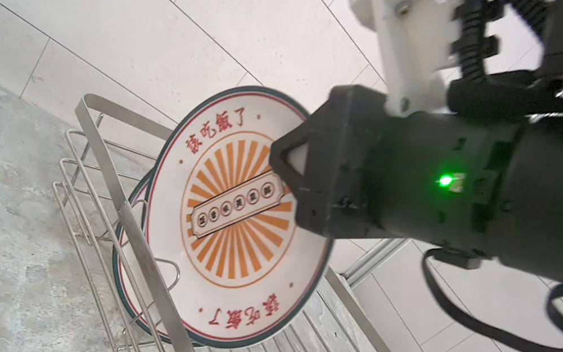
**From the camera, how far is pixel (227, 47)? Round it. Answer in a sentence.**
It's 56cm away.

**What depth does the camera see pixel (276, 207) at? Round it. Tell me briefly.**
Around 27cm.

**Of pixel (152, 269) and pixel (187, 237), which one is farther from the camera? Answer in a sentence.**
Pixel (187, 237) is further.

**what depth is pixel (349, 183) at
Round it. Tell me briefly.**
Maybe 19cm.

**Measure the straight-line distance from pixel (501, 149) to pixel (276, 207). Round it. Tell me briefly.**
About 15cm, straight-line.

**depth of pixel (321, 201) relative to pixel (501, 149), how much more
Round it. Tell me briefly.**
Estimated 3cm.

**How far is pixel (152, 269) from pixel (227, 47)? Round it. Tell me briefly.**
~40cm

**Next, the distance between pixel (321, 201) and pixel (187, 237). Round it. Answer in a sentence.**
I'd say 15cm.

